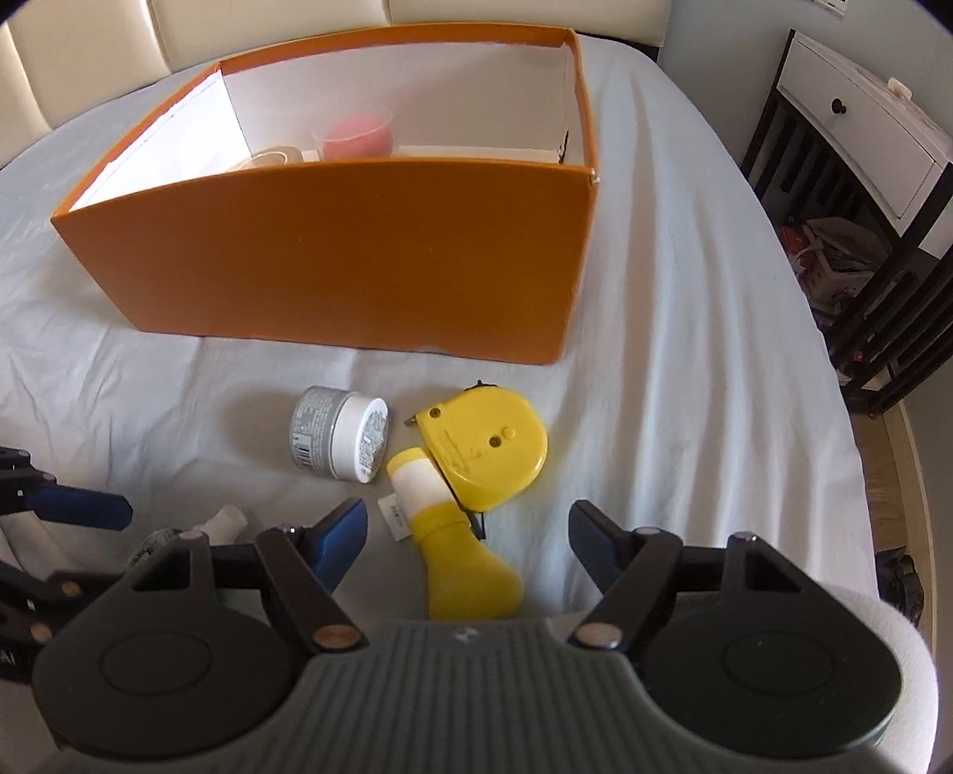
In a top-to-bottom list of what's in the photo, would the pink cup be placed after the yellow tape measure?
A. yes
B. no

B. no

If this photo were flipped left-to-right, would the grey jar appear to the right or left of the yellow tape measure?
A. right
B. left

A. right

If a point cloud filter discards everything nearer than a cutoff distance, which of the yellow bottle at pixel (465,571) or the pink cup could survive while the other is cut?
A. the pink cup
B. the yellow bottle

A. the pink cup

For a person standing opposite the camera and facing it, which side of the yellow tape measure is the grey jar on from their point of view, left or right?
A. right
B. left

A. right

